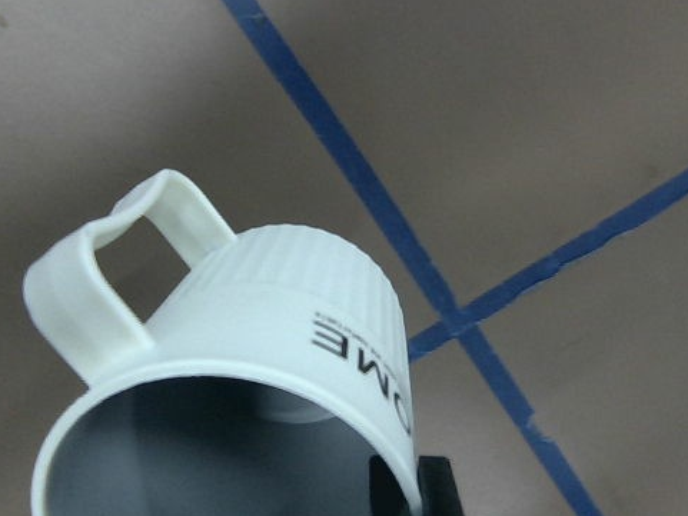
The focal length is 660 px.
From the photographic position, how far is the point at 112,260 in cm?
25.3

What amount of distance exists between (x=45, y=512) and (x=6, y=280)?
136 mm

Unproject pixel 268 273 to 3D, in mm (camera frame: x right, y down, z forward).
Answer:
(-19, 4, 170)

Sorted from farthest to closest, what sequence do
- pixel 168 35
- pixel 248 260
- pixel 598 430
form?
pixel 598 430 → pixel 168 35 → pixel 248 260

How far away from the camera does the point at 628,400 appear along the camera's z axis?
271 mm

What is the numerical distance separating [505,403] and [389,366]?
12.9 cm

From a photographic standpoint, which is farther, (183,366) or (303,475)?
(303,475)

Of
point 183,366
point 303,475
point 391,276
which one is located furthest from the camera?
point 391,276

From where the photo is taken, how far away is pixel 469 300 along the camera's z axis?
258mm

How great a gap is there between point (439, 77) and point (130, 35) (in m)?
0.11

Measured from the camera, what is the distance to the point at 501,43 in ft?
0.75

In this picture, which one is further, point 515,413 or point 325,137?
point 515,413

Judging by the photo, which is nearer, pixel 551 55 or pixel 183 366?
pixel 183 366

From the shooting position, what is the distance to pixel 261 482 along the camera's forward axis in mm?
204

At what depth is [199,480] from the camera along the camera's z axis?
0.637ft

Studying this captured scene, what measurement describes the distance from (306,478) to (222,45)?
0.15 metres

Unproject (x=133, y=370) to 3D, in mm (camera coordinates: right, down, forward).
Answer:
(-42, 23, 134)

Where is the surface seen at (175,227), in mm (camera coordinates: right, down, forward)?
(-51, -9, 203)

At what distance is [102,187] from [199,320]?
118 millimetres

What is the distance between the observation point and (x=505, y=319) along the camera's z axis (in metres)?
0.26

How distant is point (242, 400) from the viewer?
22.6 centimetres

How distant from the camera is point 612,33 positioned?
9.01 inches

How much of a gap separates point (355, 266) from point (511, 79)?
0.317 feet
